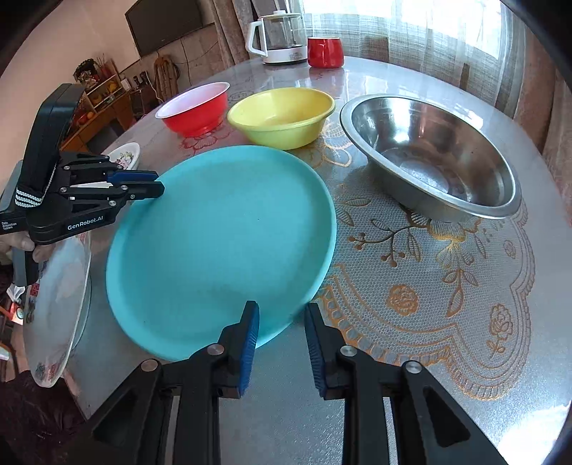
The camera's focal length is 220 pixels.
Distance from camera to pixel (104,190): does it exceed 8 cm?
yes

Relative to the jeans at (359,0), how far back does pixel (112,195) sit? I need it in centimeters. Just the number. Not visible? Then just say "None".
None

